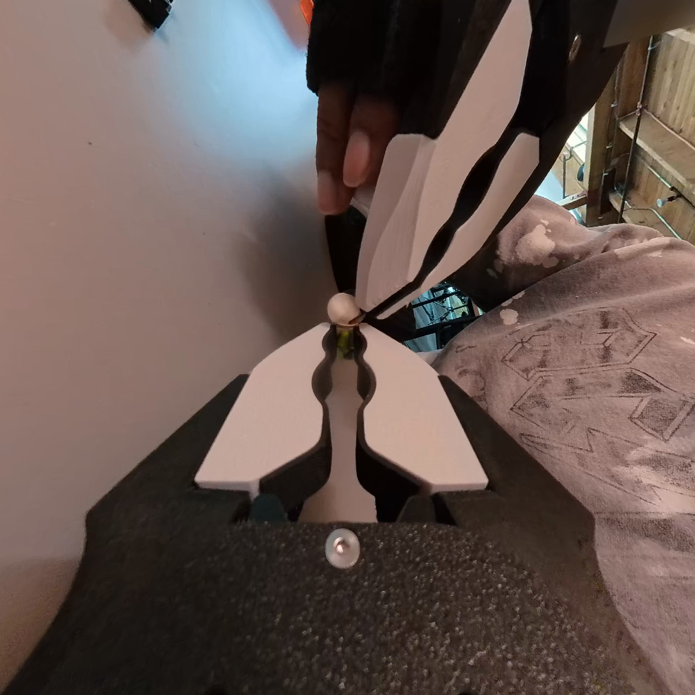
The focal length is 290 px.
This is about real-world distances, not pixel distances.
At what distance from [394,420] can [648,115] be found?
20.085 ft

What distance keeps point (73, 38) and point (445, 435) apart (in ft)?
0.62

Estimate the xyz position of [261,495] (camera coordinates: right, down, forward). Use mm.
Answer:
(-18, 31, 60)

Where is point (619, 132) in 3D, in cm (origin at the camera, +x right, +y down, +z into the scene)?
(380.5, -300.9, 408.4)

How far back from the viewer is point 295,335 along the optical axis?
0.18 meters

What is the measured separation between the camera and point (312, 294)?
0.21 metres

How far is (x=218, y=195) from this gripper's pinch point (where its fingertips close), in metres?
0.10

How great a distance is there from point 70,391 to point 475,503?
0.11 metres

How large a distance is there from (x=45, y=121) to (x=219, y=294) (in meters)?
0.07

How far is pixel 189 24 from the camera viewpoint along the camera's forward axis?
0.17 m

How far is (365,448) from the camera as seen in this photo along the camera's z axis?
7.1 cm

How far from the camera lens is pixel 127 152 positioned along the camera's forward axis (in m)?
0.12

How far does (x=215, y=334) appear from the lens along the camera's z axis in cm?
12.9

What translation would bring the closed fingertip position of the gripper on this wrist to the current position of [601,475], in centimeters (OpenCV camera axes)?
(19.6, 10.8, 8.0)

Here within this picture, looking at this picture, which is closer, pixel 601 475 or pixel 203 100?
pixel 203 100

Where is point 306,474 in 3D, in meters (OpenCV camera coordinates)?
(-0.010, 0.030, 0.070)

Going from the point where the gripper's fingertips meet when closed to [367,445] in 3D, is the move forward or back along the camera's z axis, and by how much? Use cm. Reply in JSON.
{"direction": "back", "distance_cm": 7.2}

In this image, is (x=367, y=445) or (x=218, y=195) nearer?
(x=367, y=445)

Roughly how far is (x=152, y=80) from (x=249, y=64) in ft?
0.41

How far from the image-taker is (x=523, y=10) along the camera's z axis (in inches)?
3.00

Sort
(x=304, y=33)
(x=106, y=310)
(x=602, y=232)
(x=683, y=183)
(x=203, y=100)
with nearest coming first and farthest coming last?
(x=106, y=310), (x=203, y=100), (x=602, y=232), (x=304, y=33), (x=683, y=183)

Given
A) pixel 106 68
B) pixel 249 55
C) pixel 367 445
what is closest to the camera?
pixel 367 445

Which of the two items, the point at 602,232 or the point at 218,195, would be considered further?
the point at 602,232

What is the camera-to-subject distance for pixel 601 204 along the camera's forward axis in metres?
4.82

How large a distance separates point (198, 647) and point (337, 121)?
0.14m

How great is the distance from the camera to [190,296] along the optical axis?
0.404ft

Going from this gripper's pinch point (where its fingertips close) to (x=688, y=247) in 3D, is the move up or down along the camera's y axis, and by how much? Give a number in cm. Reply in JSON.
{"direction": "up", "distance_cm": 8.4}
